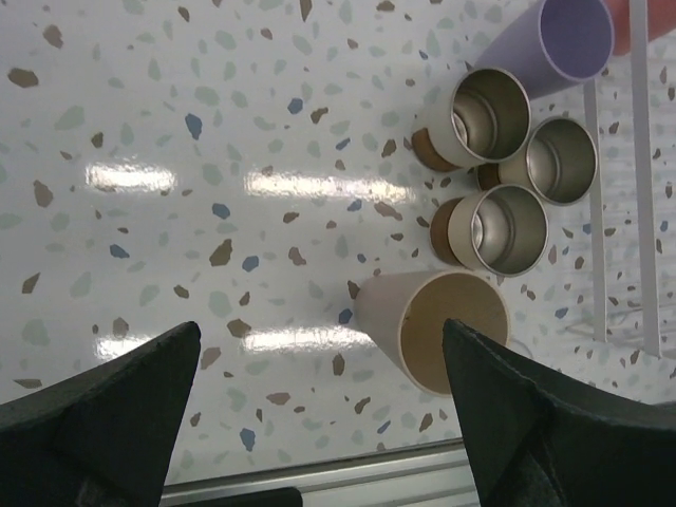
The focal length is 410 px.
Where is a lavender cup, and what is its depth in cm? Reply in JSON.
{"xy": [560, 42], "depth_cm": 36.8}
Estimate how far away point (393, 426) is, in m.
0.405
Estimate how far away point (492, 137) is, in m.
0.381
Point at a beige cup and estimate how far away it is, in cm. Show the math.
Position in the image: (402, 311)
Opposite edges: (389, 356), (475, 276)
Apparent size = sqrt((475 - 389)^2 + (356 - 276)^2) = 117 px
Physical size: about 8.1 cm
Distance from the camera = focal length * physical size / apparent size = 410 * 8.1 / 117 = 28.4 cm
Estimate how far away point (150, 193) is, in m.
0.333
